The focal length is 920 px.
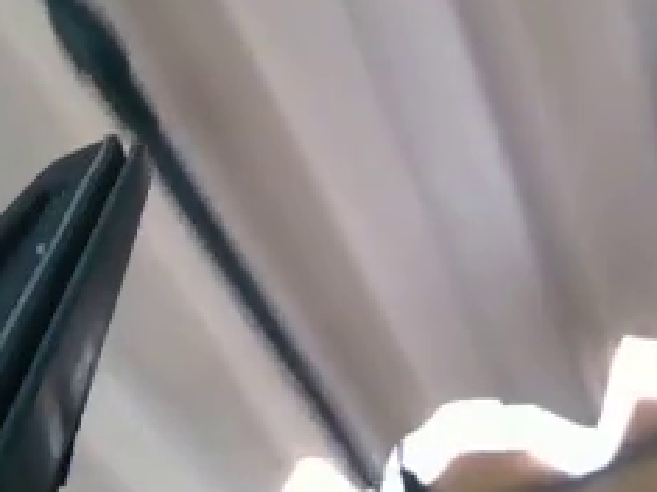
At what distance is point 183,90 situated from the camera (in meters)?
0.78

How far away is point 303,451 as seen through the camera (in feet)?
3.89

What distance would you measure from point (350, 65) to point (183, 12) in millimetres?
154

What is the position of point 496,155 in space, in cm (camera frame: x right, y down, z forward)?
(15.0, -8.2, 79.6)

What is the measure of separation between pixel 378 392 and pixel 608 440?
0.29 m

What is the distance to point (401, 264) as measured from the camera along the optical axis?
100.0 cm

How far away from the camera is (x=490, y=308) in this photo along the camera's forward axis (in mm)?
981

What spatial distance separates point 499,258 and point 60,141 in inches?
16.74

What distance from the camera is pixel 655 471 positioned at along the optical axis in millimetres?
1075

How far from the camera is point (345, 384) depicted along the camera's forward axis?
107.2cm

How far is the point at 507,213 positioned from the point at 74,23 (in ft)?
1.51

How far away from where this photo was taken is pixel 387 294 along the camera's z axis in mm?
1039

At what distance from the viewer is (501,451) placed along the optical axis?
1177mm

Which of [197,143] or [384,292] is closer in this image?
[197,143]

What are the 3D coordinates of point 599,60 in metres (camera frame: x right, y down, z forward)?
(0.252, -0.173, 0.819)

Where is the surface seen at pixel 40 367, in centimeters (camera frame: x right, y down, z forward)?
(-3.7, 1.6, 12.5)

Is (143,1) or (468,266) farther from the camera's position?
(468,266)

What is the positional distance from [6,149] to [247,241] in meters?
0.23

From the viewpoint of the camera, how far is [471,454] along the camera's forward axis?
46.99 inches

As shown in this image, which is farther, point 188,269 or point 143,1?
point 188,269

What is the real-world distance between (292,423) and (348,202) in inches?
13.36
